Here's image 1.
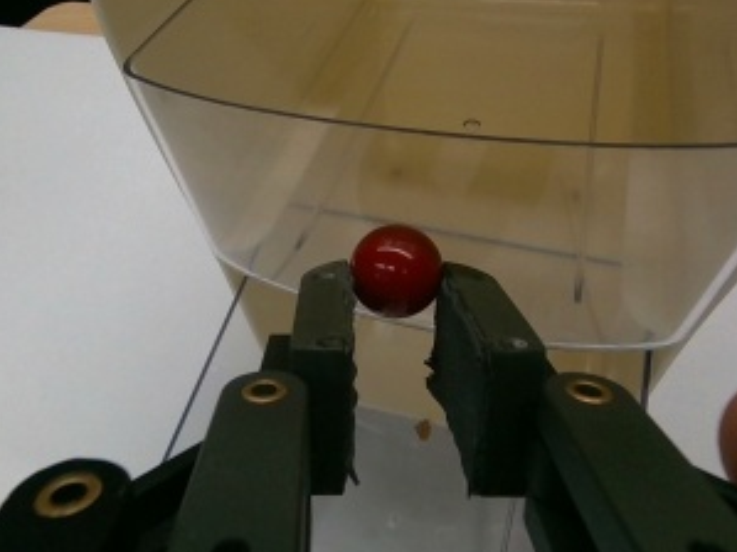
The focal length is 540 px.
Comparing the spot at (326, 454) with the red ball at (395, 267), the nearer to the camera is the spot at (326, 454).
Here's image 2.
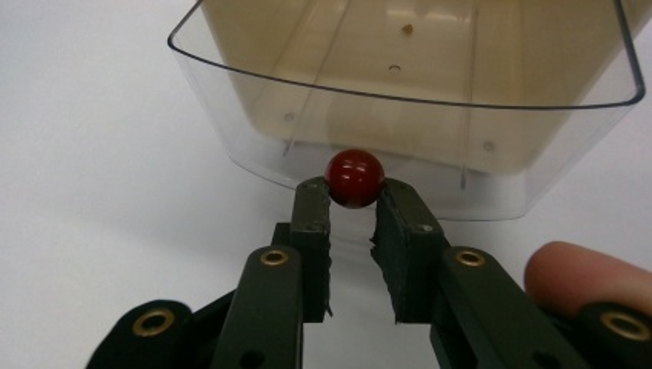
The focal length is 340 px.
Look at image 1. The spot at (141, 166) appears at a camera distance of 35.3 cm.
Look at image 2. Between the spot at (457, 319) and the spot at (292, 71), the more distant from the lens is the spot at (292, 71).
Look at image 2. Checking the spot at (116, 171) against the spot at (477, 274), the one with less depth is the spot at (477, 274).
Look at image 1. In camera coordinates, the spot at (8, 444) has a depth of 23.9 cm.
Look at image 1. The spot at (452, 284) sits 9.8 cm from the camera.
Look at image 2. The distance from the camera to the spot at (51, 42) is 25.8 cm.
